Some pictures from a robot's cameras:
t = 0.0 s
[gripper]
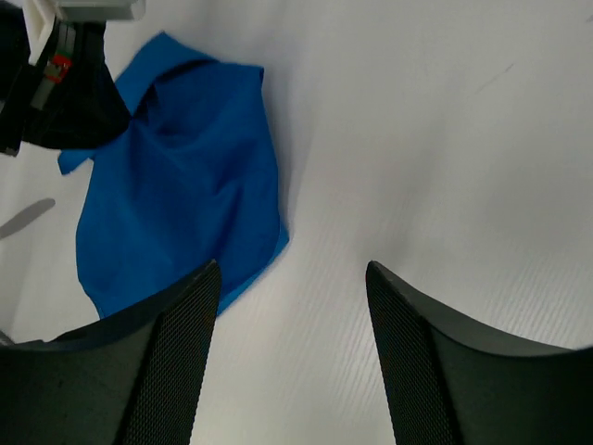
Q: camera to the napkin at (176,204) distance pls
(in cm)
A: 33.6
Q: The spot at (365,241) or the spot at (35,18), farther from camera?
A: spot at (365,241)
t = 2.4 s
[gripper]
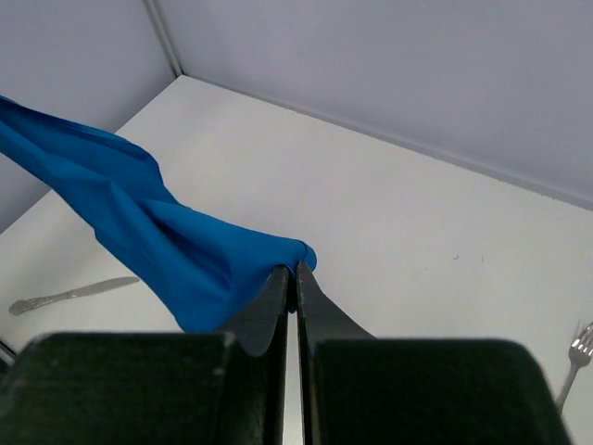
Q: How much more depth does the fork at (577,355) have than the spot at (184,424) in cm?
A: 48.2
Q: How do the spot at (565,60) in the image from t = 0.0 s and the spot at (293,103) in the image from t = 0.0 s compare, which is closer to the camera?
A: spot at (565,60) in the image from t = 0.0 s
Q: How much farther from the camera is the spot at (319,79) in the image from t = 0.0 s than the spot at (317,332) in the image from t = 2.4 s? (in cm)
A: 23.9
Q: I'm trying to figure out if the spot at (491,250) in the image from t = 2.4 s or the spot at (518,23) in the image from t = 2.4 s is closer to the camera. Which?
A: spot at (518,23) in the image from t = 2.4 s
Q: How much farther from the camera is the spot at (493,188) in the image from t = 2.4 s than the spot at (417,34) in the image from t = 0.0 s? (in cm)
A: 39.7
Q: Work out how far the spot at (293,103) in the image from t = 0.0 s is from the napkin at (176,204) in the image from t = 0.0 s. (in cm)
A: 14.2
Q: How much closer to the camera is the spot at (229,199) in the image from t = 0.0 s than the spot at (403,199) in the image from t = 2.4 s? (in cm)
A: 36.6
